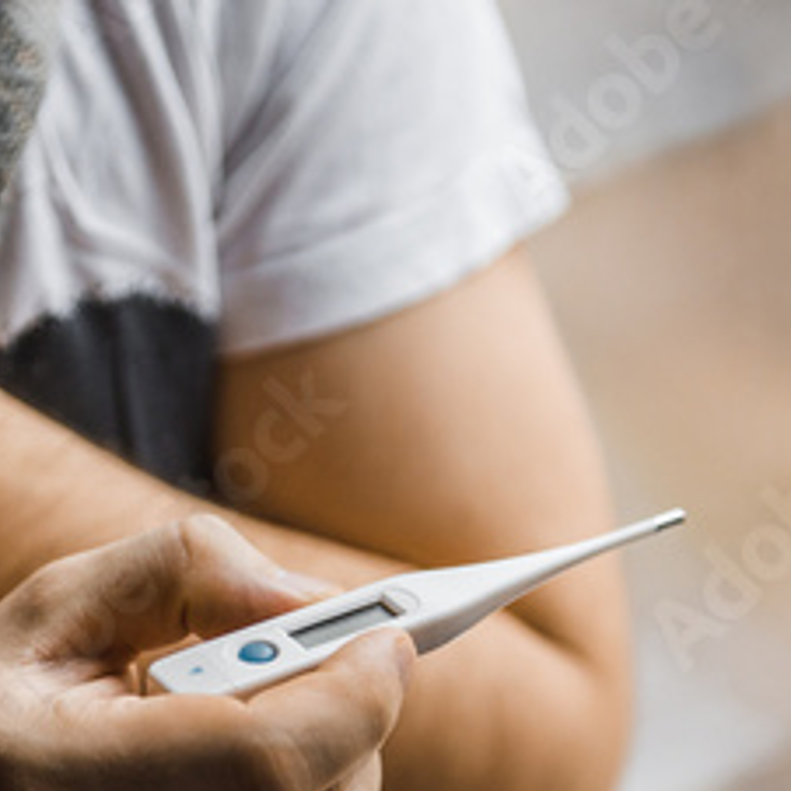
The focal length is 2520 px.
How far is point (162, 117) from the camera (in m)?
0.70
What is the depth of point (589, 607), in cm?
72.2
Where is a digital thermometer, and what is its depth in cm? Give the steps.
Location: (376, 610)
Edge pixels: (152, 687), (677, 519)
Size in the image = √((677 − 152)² + (687 − 519)²) = 551 px
True size ≈ 12.2 cm
Distance from the camera = focal length × true size ÷ size in the image = 2520 × 12.2 ÷ 551 = 55.8 cm
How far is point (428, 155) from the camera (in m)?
0.70
